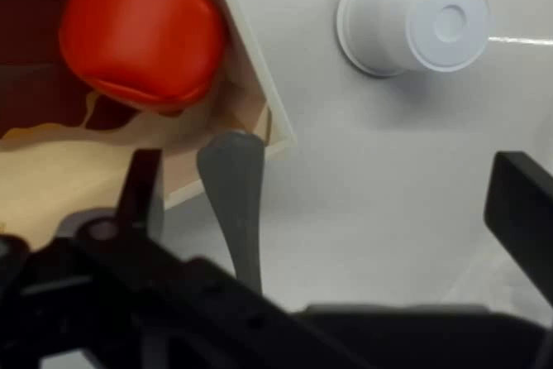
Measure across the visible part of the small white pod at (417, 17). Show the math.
Physical size ≈ 6.1 cm
Edges: (336, 21), (490, 14)
Size in the image = √((490 - 336)² + (21 - 14)²) = 154 px
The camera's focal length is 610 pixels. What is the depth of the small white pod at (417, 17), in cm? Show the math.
Depth = focal length · physical size / size in the image = 610 · 6.1 / 154 = 24.2 cm
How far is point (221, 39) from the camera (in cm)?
20.2
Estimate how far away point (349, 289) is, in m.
0.29
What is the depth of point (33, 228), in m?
0.24
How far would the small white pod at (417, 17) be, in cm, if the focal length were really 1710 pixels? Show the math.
Depth = focal length · physical size / size in the image = 1710 · 6.1 / 154 = 67.7 cm
